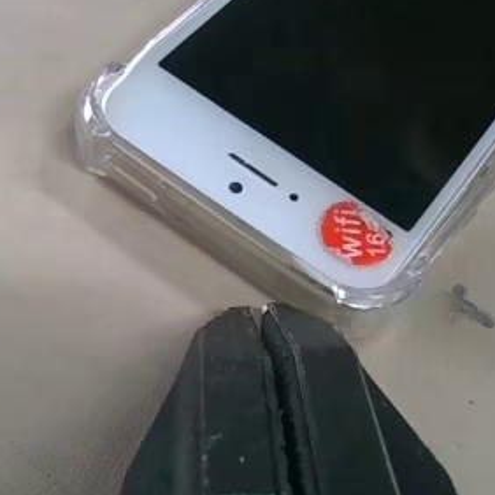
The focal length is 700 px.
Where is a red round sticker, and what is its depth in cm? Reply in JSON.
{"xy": [357, 237], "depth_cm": 10.6}
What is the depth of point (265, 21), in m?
0.122
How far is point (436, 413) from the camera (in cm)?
11.2
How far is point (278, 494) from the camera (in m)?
0.062
